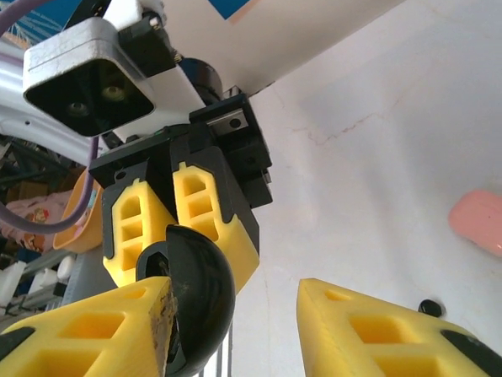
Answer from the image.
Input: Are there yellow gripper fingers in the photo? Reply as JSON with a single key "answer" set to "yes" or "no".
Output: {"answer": "yes"}
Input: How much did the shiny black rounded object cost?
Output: The photo doesn't show its price, so I can't tell.
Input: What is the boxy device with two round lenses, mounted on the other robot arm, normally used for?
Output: Capturing images
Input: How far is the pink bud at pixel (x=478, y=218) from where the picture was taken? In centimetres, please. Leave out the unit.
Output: 27.7
